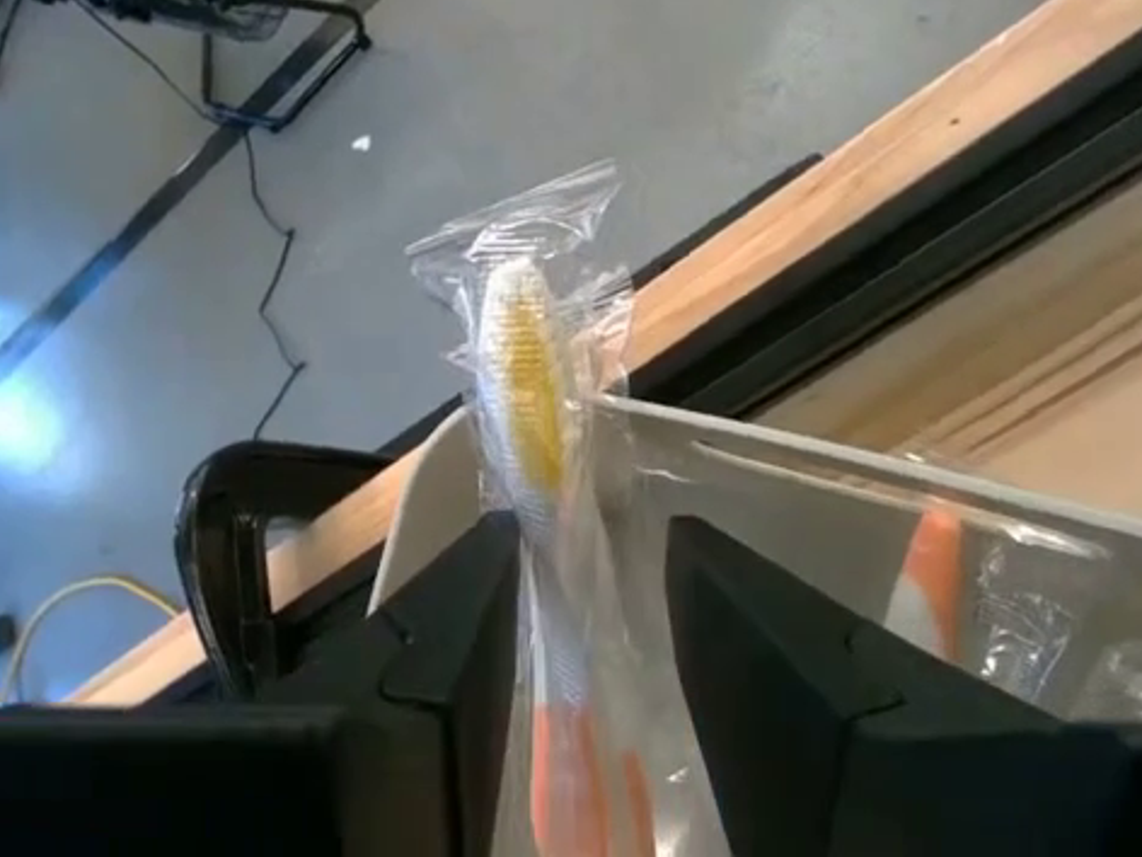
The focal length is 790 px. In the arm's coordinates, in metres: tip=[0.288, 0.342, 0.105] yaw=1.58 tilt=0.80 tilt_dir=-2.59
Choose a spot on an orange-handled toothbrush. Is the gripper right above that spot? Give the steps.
Orange-handled toothbrush: pixel (528, 398)
Going straight down, the gripper lands at: (592, 564)
Error right in the image ≈ -0.005 m
Error up in the image ≈ 0.022 m
Image right, in the arm's axes = (cos(yaw), sin(yaw)) = (cos(1.58), sin(1.58)) = (-0.009, 1.000)
Image up, in the arm's axes = (-sin(yaw), cos(yaw)) = (-1.000, -0.009)
Move = error right × image right + error up × image up = -0.005 × (-0.009, 1.000) + 0.022 × (-1.000, -0.009) = (-0.022, -0.005) m
Target = tip + move = (0.288, 0.342) + (-0.022, -0.005) = (0.266, 0.337) m
Length of the move = √((-0.022)² + (-0.005)²) = 0.023 m
Lined up (within 0.02 m)? 0.023 ≥ 0.02, so no
